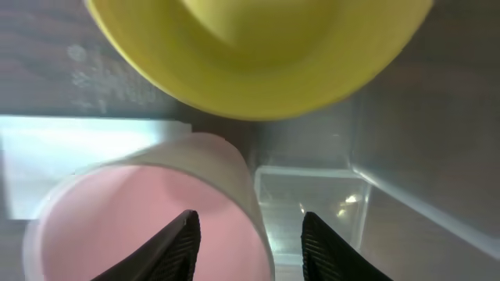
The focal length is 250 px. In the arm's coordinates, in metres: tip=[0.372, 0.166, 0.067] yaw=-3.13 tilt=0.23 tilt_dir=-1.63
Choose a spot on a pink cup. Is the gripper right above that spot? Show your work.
Pink cup: pixel (141, 218)
Spot straight below the gripper: (246, 173)
Offset right in the picture ≈ -0.059 m
Offset up in the picture ≈ -0.018 m
Picture right, in the arm's axes = (cos(yaw), sin(yaw)) = (cos(-3.13), sin(-3.13)) = (-1.000, -0.012)
Picture up, in the arm's axes = (-sin(yaw), cos(yaw)) = (0.012, -1.000)
Move = offset right × picture right + offset up × picture up = -0.059 × (-1.000, -0.012) + (-0.018) × (0.012, -1.000) = (0.059, 0.019) m
Goal = tip + move = (0.372, 0.166) + (0.059, 0.019) = (0.431, 0.185) m
Distance to move = √(0.059² + 0.019²) = 0.062 m
Lined up (within 0.02 m)? 0.062 ≥ 0.02, so no
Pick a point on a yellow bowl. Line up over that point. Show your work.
Yellow bowl: pixel (258, 54)
Spot straight below the gripper: (246, 173)
Offset right in the picture ≈ 0.007 m
Offset up in the picture ≈ 0.072 m
Picture right, in the arm's axes = (cos(yaw), sin(yaw)) = (cos(-3.13), sin(-3.13)) = (-1.000, -0.012)
Picture up, in the arm's axes = (-sin(yaw), cos(yaw)) = (0.012, -1.000)
Move = offset right × picture right + offset up × picture up = 0.007 × (-1.000, -0.012) + 0.072 × (0.012, -1.000) = (-0.006, -0.072) m
Goal = tip + move = (0.372, 0.166) + (-0.006, -0.072) = (0.366, 0.094) m
Distance to move = √((-0.006)² + (-0.072)²) = 0.072 m
Lined up before the move (within 0.02 m)? 0.072 ≥ 0.02, so no
